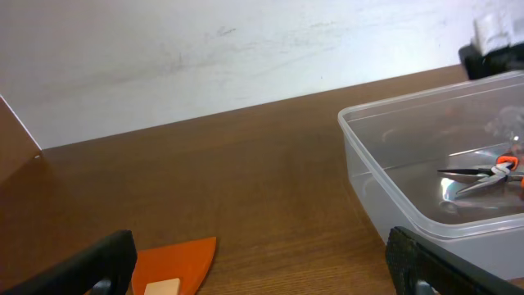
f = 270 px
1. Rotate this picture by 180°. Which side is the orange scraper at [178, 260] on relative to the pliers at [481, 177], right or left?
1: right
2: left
1
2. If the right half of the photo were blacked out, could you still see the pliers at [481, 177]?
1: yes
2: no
2
